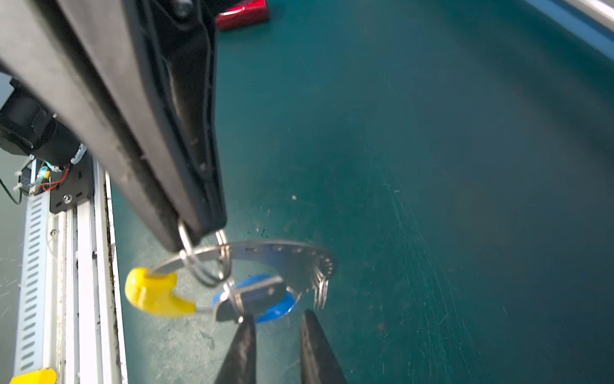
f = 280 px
Based on this photo, what's the distance between the mat seen at x=434, y=197 and the surface at x=67, y=230? Use cm. Reply in plain English. Answer: Around 51.8 centimetres, point to point.
the mat seen at x=434, y=197 further from lens than the surface at x=485, y=327 Answer: Yes.
How far off is the surface at x=102, y=301 from the surface at x=583, y=124? Use cm. Reply in plain English. Answer: That's roughly 64.1 centimetres.
How far away does the surface at x=67, y=230 sit from the point where this was shot? Use cm. Reply in plain English. Answer: The surface at x=67, y=230 sits about 39.1 centimetres away.
So is the surface at x=505, y=47 further from the camera than 97 centimetres, would you say? Answer: No.
in the picture how much farther away the surface at x=583, y=124 is than the surface at x=359, y=306
Use cm. Reply in plain English. Answer: 5.4 centimetres farther.
What is the distance between the camera and the surface at x=102, y=301? Use cm. Reply in plain English. Answer: That's 35.3 centimetres.
